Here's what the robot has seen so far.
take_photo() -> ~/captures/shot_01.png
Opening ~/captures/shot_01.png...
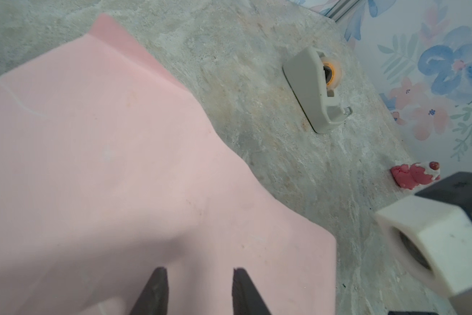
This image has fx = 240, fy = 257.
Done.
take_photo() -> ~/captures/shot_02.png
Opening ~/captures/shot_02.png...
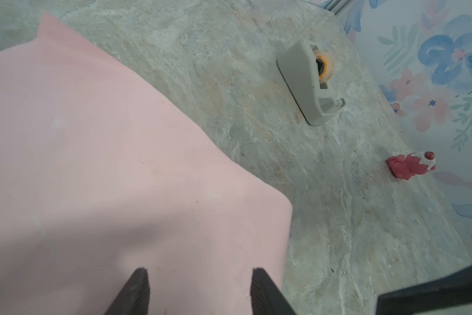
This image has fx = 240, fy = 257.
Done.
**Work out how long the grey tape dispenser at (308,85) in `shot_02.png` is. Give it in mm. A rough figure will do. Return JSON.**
{"value_mm": 118}

